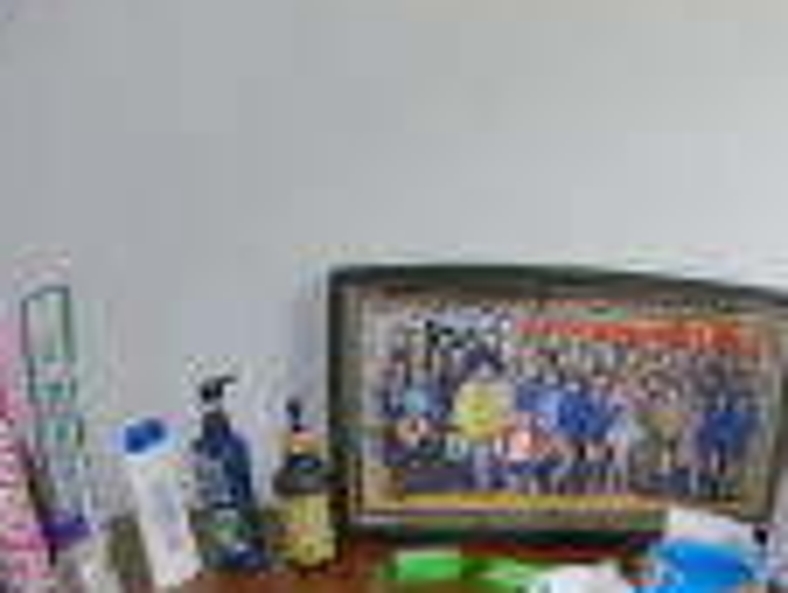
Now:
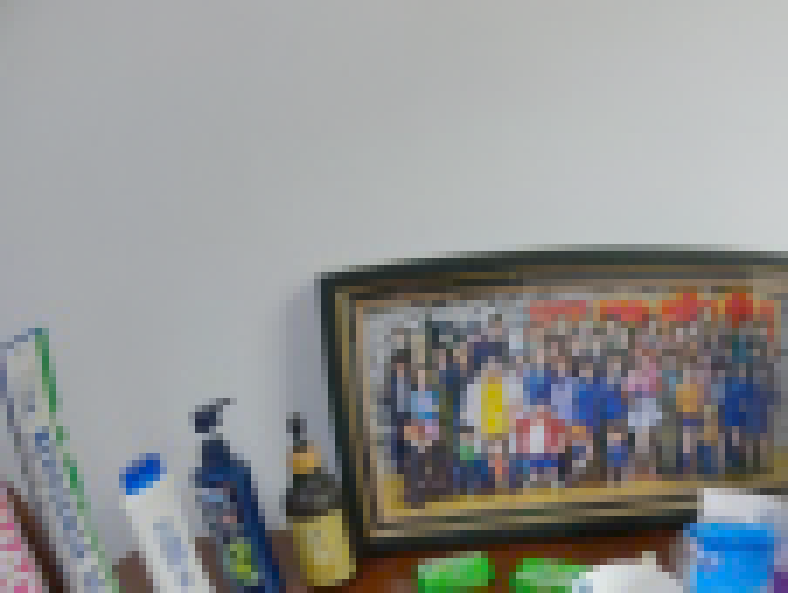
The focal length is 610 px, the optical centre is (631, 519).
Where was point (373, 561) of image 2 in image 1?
[353, 545]
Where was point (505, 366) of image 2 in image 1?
[497, 373]
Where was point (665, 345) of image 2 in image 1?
[651, 367]
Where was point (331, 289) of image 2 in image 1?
[340, 283]
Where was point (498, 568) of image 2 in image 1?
[470, 564]
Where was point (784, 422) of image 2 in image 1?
[761, 452]
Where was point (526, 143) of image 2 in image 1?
[539, 161]
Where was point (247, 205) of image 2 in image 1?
[271, 193]
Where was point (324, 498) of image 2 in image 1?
[313, 480]
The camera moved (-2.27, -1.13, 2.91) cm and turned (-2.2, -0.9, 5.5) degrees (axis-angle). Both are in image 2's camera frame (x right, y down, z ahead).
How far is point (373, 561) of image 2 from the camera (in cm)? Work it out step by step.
In image 1: (353, 545)
Lens distortion: too large to triangulate
Estimated depth ≈ 69.9 cm
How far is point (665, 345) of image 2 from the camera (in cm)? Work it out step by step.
In image 1: (651, 367)
Lens distortion: small
Without the rotation = (651, 367) rotated by (2.2, 0.9, -5.5) degrees = (645, 340)
Parallax in x = 645 - 665 = -20 px
Pixels from centre = 645 - 631 = 14 px
Depth = (focal length × move right - pixels from centre × move ahead) / parallax = (610 × (-2.27) - 14 × 2.91) / (-20) = (-1384.7 - 40.74) / (-20) = -1425.44 / (-20) = 71.3 cm
